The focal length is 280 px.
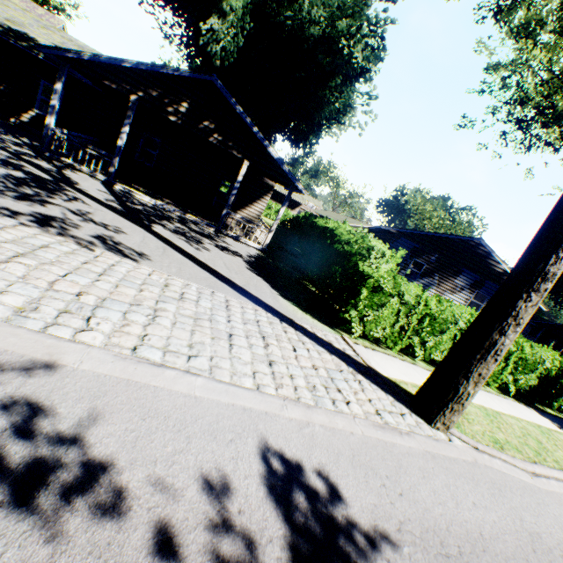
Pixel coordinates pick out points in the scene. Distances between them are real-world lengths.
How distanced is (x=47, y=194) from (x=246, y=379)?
25.2 feet

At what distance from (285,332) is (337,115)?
20.2 meters

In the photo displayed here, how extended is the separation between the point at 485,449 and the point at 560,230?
4.47m

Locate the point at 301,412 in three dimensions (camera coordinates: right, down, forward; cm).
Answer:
(29, 195, 420)

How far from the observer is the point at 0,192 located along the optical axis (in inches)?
250

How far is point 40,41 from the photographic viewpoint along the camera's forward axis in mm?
14312

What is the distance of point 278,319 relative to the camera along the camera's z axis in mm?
7145

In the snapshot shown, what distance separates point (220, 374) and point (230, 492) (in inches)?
64.6

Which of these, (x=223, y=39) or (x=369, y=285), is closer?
(x=369, y=285)

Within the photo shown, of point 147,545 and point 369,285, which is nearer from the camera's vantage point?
point 147,545

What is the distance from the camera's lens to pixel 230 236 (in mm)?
14148

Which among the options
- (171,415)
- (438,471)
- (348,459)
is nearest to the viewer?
(171,415)

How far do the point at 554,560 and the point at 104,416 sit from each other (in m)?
6.13

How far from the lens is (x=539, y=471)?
6.10 metres

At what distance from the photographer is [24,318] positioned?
335 cm

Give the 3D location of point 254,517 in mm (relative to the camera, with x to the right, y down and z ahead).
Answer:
(-242, 2134, 2543)

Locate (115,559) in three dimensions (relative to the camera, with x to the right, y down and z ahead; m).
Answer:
(-1.11, 1.87, 1.89)

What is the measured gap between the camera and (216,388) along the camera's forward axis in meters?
3.83

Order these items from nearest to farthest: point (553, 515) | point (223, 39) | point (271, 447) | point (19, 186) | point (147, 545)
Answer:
point (147, 545) → point (271, 447) → point (553, 515) → point (19, 186) → point (223, 39)

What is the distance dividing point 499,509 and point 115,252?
8.44 m

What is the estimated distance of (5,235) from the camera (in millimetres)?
4781

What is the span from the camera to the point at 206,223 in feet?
44.8

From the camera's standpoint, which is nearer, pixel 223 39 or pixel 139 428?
pixel 139 428
